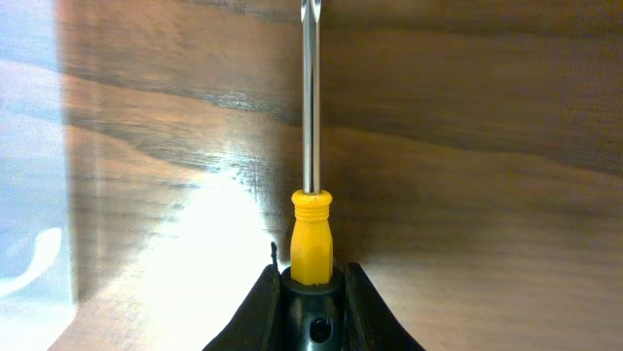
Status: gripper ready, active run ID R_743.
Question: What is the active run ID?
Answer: R_743

Question: The spot at pixel (176, 213) — depth? Answer in inches.
Answer: 4.0 inches.

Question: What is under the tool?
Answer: A brown wood-grain surface is under the tool.

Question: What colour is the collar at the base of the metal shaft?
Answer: Yellow

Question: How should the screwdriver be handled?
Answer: Grip it firmly by the handle and keep the metal tip pointed away from people.

Question: What's the depth of the screwdriver near (311, 229) in this frame? Answer in inches.
Answer: 3.3 inches.

